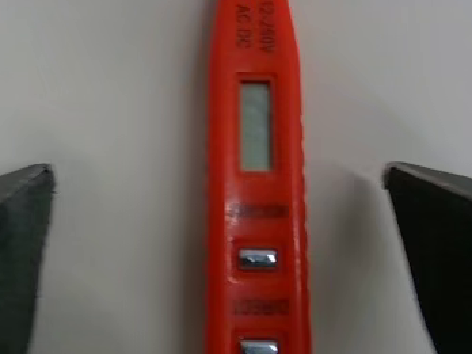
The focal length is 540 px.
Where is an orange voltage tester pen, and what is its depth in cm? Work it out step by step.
Position in the image: (261, 144)
Endpoints: (209, 116), (300, 116)
Span in pixels = 300 - 209 = 91 px
Real span: about 1.6 cm
Distance from the camera = focal length * real span / span in pixels = 540 * 1.6 / 91 = 9.5 cm
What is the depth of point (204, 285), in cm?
9.6
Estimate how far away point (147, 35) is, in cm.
10.4
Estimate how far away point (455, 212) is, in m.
0.075
